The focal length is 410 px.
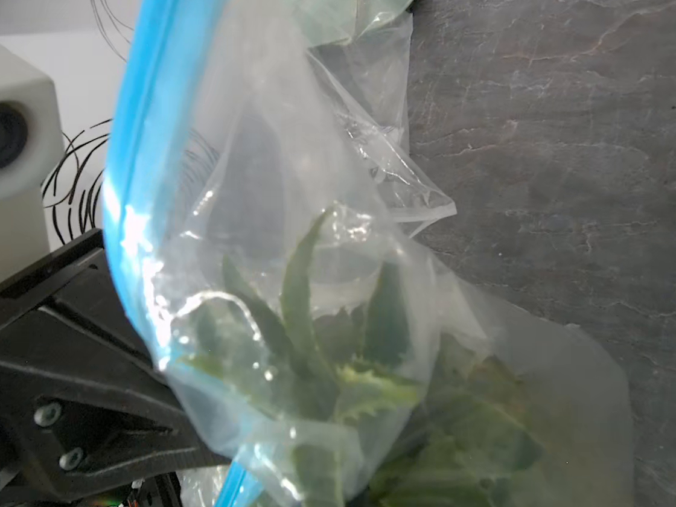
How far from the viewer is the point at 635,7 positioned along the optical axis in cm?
32.5

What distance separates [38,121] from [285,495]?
0.362 ft

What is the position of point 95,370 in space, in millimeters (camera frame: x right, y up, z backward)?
(-72, -32, -118)

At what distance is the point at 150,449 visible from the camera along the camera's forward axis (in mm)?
134

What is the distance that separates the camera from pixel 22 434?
0.421ft

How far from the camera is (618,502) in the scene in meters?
0.227

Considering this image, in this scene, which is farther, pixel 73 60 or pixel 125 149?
pixel 73 60

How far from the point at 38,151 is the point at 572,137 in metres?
0.343

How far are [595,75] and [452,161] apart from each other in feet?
0.406

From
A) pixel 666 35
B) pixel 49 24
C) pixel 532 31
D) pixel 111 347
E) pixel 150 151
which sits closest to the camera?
pixel 150 151

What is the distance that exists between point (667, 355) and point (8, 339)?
1.026ft

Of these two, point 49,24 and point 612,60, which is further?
point 49,24

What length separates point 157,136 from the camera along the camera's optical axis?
75 millimetres

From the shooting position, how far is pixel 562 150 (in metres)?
0.319

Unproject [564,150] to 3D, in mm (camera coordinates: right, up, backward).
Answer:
(176, 75, -318)

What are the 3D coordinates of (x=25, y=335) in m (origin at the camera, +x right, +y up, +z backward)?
(-0.095, -0.023, -0.120)

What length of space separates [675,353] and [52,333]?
0.996 ft

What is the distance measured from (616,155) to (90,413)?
0.345 m

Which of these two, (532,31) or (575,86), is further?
(532,31)

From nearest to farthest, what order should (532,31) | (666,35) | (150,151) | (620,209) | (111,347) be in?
(150,151) → (111,347) → (620,209) → (666,35) → (532,31)

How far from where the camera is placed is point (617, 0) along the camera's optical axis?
337 mm

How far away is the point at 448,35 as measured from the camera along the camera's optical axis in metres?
0.442

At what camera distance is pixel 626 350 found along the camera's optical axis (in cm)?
25.1
